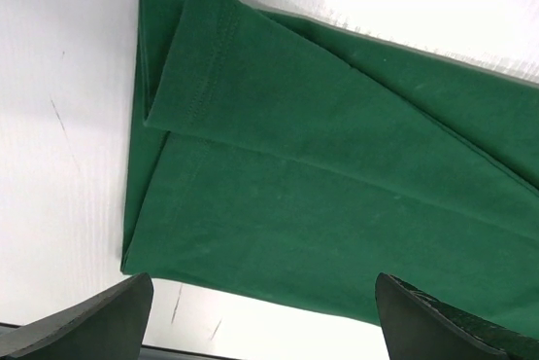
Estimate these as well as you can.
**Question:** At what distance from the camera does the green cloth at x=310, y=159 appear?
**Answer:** Roughly 22.5 centimetres.

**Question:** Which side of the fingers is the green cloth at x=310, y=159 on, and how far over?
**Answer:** 2.7 centimetres to the right.

